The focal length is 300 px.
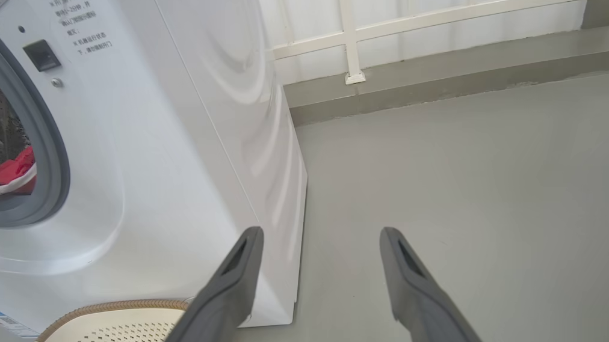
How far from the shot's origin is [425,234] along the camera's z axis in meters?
0.567

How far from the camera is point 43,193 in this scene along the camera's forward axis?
340mm

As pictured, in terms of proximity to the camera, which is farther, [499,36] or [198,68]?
[499,36]

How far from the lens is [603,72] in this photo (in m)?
0.847

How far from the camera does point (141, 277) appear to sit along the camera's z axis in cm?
40.8

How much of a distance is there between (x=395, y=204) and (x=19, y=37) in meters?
0.622

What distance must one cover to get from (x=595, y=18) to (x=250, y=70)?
1.309m

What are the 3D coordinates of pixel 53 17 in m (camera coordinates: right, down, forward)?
(-0.178, -0.109, 0.211)

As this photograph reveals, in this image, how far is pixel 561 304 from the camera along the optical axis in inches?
15.82

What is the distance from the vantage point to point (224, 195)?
12.29 inches

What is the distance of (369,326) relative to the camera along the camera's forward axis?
1.488 ft

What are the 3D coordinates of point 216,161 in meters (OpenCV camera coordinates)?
(-0.090, -0.010, 0.307)

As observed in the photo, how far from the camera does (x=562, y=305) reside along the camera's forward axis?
0.400 metres

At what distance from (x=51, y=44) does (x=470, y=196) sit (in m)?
0.684

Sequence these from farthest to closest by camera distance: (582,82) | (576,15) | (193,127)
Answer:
(576,15)
(582,82)
(193,127)

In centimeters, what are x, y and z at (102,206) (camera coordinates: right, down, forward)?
(-23.7, 4.2, 34.7)

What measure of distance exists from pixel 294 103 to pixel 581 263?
0.856 m

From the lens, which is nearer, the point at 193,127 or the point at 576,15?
the point at 193,127

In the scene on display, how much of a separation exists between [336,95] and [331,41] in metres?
0.171

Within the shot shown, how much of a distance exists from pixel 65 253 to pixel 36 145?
195mm

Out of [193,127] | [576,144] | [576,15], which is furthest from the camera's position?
[576,15]

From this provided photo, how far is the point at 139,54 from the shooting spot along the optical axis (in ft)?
0.740

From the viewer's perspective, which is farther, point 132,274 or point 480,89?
point 480,89
